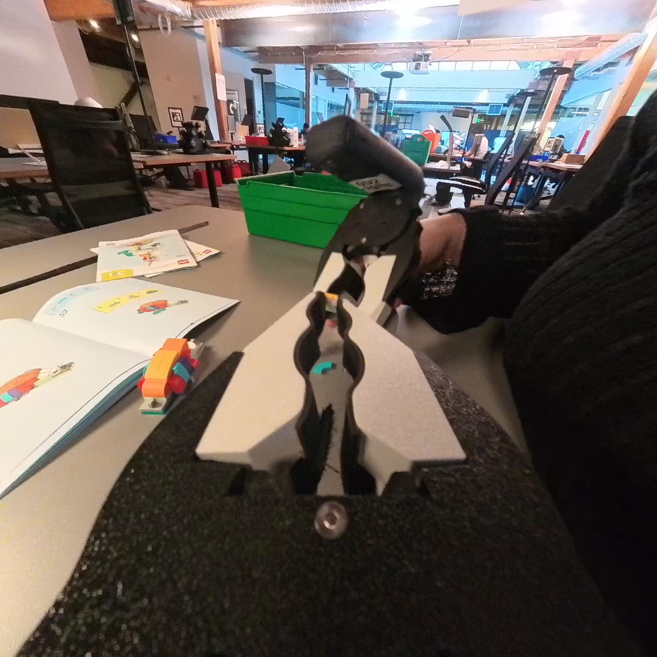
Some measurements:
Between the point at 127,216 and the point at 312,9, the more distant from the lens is the point at 312,9.
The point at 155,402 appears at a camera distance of 0.21 m.
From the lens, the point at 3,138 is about 1.71 m away.
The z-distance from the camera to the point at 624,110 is 4.08 m.
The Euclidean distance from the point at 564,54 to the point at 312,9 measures 4.30 m.
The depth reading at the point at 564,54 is 4.66 m.
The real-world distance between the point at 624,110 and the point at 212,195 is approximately 6.05 m.
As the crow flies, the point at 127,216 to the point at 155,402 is 2.24 m.
